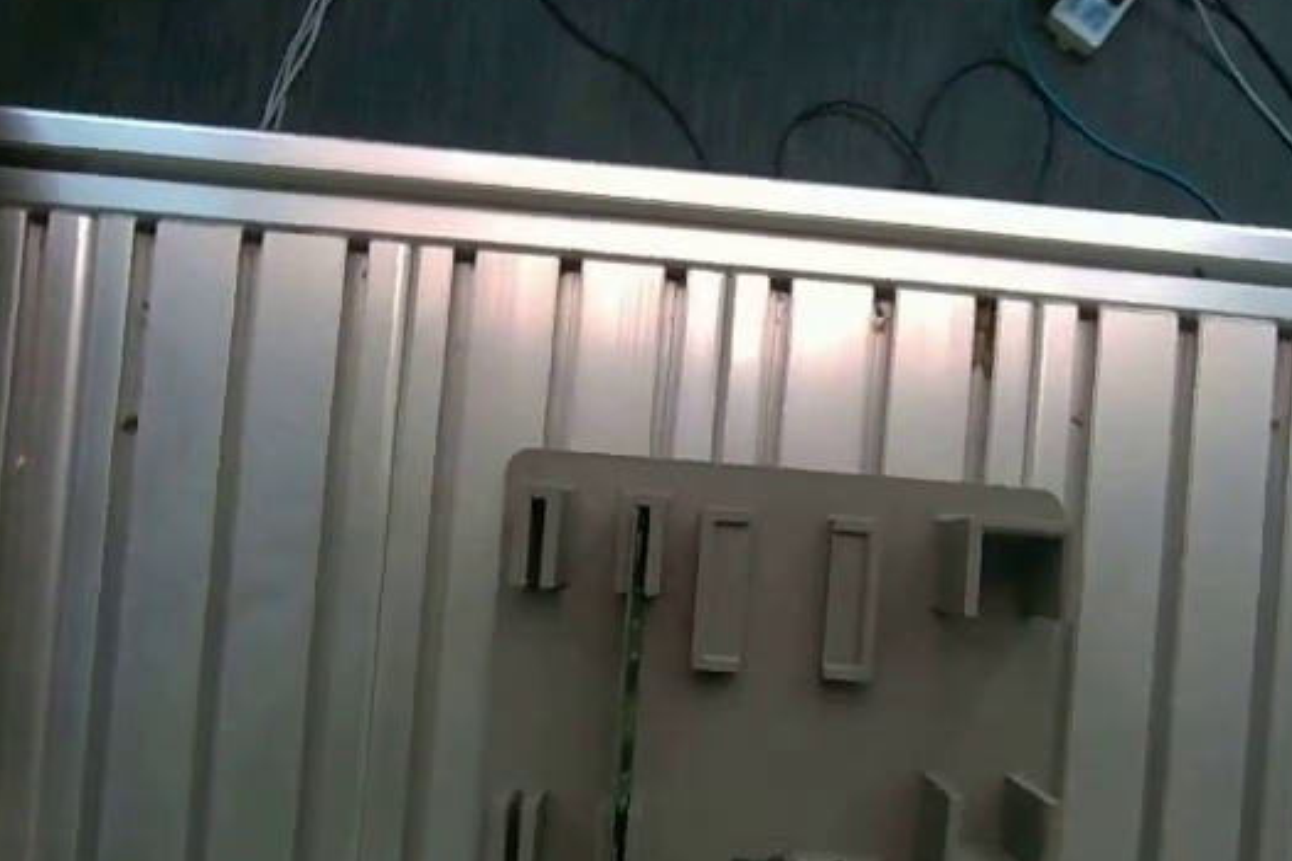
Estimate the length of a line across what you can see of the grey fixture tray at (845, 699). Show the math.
Physical size ≈ 21.2 cm
Opposite edges: (487, 720), (1057, 745)
Size in pixels = √((1057 - 487)² + (745 - 720)²) = 571 px
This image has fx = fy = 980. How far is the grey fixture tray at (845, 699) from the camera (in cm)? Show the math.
Depth = focal length · physical size / size in pixels = 980 · 21.2 / 571 = 36.4 cm
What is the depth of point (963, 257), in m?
0.37
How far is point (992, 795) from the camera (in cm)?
36.1
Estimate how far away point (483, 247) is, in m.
0.37
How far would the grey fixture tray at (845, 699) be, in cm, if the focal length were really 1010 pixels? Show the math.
Depth = focal length · physical size / size in pixels = 1010 · 21.2 / 571 = 37.5 cm
